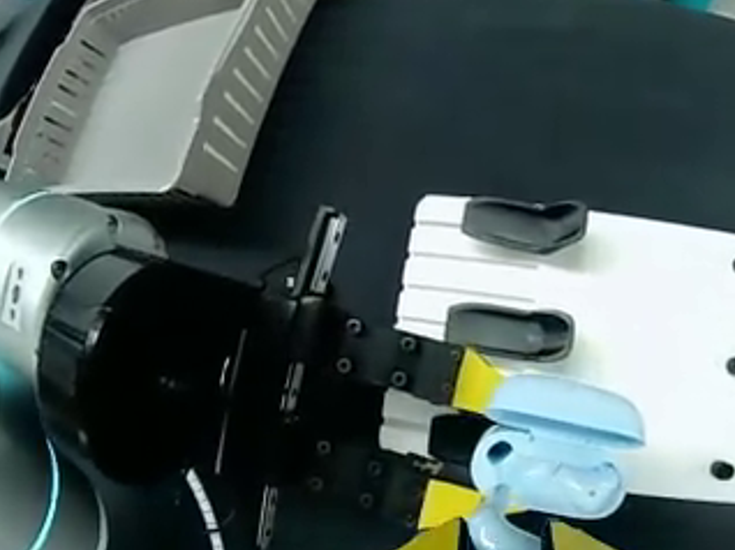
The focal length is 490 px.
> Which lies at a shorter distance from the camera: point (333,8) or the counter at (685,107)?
The counter at (685,107)
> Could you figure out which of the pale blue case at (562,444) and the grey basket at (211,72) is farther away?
The grey basket
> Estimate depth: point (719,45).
~25.8 centimeters
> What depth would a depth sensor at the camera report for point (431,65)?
~33.6 centimeters
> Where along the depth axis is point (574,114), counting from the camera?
~28.6 centimeters
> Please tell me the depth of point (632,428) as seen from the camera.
~11.5 centimeters
